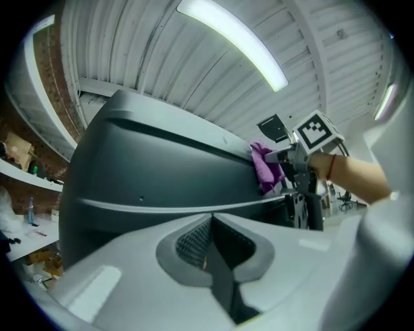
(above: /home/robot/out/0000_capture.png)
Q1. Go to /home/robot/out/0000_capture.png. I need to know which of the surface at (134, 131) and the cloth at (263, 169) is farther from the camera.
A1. the cloth at (263, 169)

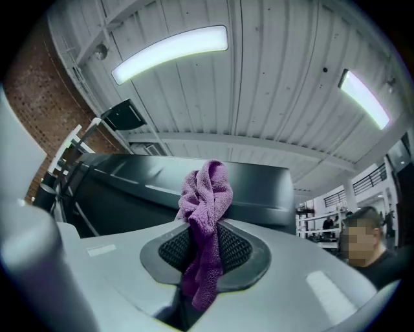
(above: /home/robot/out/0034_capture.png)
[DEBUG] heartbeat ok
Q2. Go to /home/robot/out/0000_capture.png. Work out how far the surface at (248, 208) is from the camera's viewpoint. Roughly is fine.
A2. about 18 cm

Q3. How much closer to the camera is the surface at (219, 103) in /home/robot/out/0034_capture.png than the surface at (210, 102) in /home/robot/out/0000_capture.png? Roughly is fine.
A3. 24 cm

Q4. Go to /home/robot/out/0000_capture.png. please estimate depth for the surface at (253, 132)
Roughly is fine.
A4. about 209 cm

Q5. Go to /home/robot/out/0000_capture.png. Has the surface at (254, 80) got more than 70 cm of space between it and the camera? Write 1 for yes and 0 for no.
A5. 1

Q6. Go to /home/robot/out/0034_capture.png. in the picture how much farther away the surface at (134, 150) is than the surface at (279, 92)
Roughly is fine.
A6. about 122 cm

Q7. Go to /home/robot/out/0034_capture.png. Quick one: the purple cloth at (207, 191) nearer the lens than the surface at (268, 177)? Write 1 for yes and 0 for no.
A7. 1

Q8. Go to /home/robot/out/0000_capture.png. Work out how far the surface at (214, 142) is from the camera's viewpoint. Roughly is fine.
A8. about 20 cm

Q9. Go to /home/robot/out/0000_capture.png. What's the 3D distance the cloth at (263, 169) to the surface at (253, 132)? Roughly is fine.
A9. about 218 cm

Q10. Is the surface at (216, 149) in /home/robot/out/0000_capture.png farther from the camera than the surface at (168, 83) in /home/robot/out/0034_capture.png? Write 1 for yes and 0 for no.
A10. 0

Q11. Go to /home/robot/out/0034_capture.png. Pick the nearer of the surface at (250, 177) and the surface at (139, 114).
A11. the surface at (250, 177)

